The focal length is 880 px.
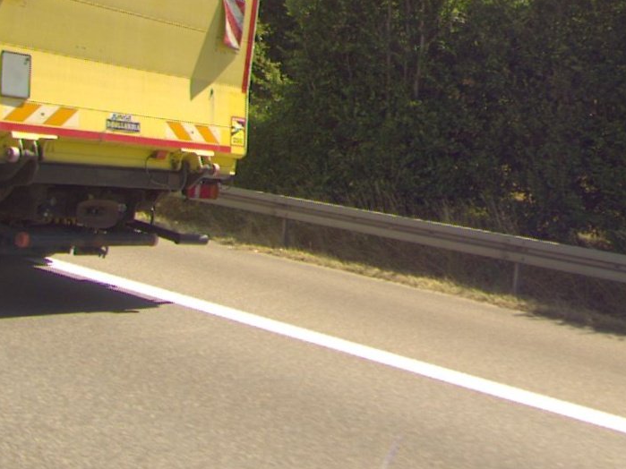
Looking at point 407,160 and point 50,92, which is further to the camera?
point 407,160

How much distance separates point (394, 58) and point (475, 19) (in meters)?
1.97

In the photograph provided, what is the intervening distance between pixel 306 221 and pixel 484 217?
3.05 metres

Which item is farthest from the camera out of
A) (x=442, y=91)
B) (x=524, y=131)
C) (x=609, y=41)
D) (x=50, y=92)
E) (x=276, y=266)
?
(x=442, y=91)

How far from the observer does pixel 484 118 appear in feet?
49.3

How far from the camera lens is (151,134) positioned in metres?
6.29

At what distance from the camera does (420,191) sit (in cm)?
1452

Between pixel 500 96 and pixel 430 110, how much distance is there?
1.28 meters

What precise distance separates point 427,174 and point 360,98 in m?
2.07

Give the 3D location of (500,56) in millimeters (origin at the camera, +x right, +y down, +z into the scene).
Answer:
(2958, -2714, 13707)

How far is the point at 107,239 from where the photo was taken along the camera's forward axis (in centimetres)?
657

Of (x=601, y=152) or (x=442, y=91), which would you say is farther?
(x=442, y=91)

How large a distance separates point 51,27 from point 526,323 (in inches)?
221

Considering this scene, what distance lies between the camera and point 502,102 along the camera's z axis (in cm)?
1450

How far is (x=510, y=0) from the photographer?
46.4ft

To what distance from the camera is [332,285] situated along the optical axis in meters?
10.4

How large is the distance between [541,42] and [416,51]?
3538 millimetres

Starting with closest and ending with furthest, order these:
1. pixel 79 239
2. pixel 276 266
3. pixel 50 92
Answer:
pixel 50 92
pixel 79 239
pixel 276 266

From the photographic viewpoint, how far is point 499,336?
827cm

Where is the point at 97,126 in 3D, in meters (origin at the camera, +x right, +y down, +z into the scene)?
(-1.32, -0.67, 6.00)

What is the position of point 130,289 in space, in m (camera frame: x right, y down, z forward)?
(-1.72, 0.50, 9.33)

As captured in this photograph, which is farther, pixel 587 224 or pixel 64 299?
pixel 587 224

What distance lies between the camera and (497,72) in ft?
45.8
